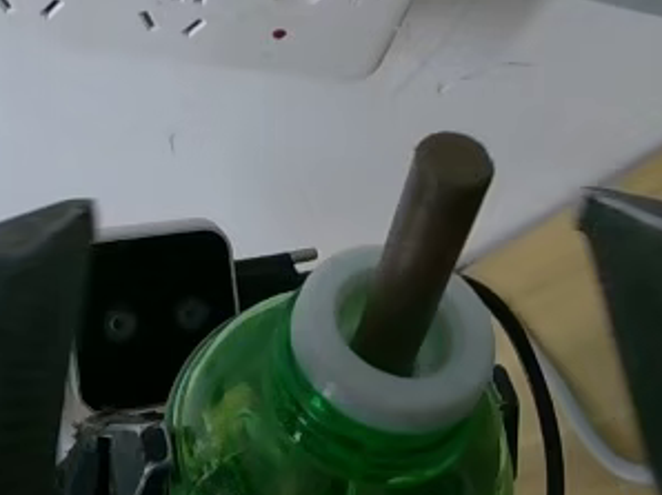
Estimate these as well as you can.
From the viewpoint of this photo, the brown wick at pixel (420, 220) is 3.2 inches away.
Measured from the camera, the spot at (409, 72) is 15.3 inches away.
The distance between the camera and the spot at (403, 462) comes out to 3.6 inches.
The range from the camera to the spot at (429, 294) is 3.5 inches.
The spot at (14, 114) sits 15.9 inches from the camera.
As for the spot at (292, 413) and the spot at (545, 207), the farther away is the spot at (545, 207).
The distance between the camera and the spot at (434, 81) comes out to 15.6 inches.
